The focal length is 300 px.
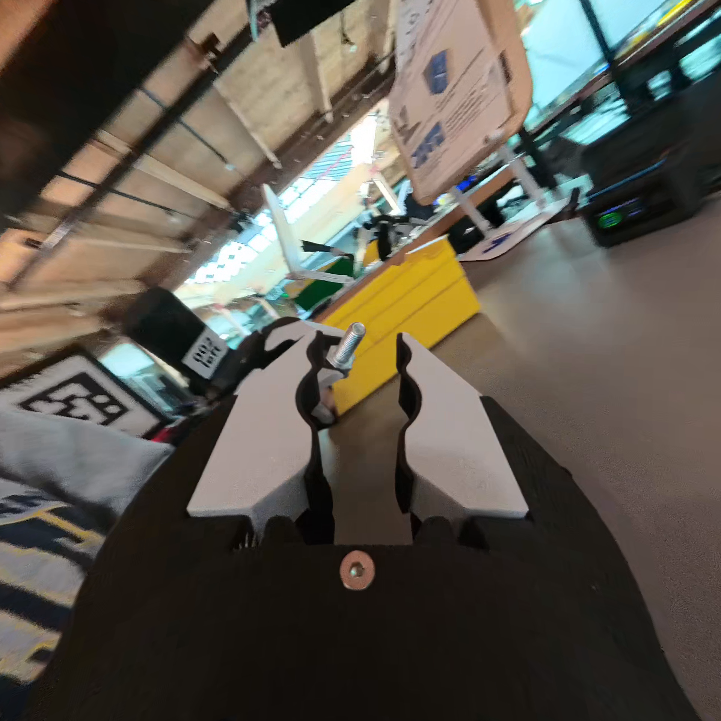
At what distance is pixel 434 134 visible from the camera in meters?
0.599

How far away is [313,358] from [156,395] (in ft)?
7.808

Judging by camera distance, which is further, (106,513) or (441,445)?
(106,513)

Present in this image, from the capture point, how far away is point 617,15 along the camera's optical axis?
10.097ft

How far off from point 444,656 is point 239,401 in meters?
0.076

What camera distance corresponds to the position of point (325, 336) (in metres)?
0.189

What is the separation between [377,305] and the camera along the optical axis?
0.366m

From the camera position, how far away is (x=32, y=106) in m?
1.741

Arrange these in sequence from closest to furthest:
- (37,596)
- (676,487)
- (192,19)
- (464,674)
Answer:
(464,674), (676,487), (37,596), (192,19)

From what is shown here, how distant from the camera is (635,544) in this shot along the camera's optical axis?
11.2 centimetres

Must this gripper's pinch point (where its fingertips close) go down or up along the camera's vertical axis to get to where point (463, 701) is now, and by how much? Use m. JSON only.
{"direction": "down", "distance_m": 0.056}

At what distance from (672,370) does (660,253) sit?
0.146 metres

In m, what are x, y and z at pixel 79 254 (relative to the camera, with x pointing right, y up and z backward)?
(-3.757, 1.425, -4.049)

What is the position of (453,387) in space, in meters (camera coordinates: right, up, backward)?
(0.030, -0.009, -0.097)

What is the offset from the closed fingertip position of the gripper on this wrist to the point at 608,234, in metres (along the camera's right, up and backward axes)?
(0.242, 0.109, -0.141)

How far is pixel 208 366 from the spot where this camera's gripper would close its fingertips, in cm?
18.5

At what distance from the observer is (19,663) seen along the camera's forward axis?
175 mm

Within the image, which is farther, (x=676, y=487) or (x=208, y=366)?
(x=208, y=366)

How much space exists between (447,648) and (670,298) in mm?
259

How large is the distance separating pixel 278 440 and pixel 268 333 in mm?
200

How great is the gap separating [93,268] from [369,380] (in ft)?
19.303

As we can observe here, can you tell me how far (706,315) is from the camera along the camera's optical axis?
0.553 ft

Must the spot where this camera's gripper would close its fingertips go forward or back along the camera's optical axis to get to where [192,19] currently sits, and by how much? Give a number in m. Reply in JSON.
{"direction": "forward", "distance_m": 1.521}

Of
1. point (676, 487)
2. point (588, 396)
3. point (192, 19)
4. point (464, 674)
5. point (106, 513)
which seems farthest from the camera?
point (192, 19)

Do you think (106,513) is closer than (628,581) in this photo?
No

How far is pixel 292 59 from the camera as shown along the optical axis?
3.822m

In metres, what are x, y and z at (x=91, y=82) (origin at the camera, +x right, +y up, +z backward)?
(-1.534, 1.581, -1.722)
